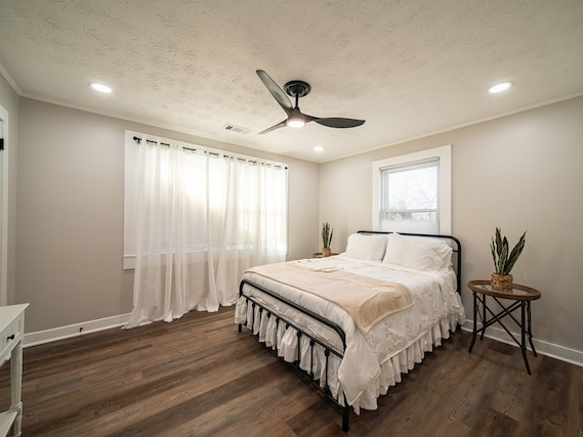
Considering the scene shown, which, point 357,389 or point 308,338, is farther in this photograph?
point 308,338

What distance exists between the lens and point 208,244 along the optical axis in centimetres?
365

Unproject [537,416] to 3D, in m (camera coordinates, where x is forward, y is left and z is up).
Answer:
(1.61, -1.73, -1.39)

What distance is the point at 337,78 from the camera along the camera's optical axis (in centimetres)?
212

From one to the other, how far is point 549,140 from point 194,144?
4319 millimetres

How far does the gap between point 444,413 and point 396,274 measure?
124cm

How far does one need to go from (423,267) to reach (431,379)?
3.94ft

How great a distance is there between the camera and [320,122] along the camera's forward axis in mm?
2217

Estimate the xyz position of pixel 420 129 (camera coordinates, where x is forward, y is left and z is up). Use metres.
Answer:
(3.23, -1.80, 1.23)

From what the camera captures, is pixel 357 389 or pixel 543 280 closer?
pixel 357 389

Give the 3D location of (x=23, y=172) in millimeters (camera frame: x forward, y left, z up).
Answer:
(2578, 2789, 480)

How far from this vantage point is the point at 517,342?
2282 millimetres

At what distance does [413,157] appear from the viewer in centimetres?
351

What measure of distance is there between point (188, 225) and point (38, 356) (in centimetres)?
194

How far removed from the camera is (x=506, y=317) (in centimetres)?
263

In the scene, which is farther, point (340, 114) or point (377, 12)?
point (340, 114)

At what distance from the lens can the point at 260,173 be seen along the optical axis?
165 inches

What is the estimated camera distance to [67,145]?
2792 mm

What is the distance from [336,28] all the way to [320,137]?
2.06m

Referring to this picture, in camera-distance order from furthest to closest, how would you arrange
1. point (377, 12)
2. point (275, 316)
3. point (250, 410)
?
1. point (275, 316)
2. point (250, 410)
3. point (377, 12)

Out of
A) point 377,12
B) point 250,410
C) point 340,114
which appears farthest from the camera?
point 340,114

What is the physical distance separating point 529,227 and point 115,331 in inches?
193

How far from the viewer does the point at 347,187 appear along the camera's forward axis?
4539 millimetres
